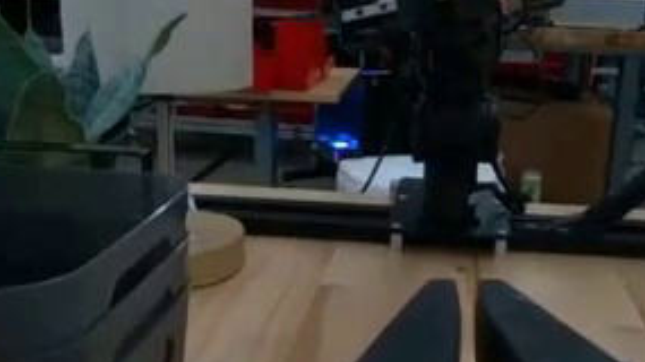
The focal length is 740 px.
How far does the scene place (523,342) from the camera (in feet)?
0.265

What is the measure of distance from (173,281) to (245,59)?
0.334 meters

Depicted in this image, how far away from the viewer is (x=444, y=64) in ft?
2.108

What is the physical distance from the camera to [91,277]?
0.260 meters

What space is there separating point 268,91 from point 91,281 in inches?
77.55

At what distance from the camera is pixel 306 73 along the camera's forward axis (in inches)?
88.46

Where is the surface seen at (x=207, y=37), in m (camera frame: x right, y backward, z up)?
(-0.092, -0.613, 0.117)

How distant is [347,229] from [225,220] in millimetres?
135

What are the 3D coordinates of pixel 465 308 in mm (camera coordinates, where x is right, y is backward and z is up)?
(118, -594, -106)

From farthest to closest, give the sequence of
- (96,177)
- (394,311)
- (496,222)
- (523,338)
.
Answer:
(496,222) → (394,311) → (96,177) → (523,338)

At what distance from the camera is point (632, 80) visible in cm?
218.4

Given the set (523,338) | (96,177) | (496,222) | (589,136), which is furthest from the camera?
(589,136)

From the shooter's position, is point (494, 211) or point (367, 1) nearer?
point (367, 1)

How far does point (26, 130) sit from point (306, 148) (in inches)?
98.07

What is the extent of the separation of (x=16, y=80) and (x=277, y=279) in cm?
30.8

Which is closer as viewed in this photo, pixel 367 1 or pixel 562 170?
pixel 367 1

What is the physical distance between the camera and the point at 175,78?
60.8cm

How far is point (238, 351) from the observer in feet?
1.797

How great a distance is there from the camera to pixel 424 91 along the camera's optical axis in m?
0.694

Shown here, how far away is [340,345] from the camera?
1.821 feet

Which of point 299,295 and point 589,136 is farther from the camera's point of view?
point 589,136

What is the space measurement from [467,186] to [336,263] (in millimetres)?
161

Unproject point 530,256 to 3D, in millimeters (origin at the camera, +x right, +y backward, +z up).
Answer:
(219, -747, -79)
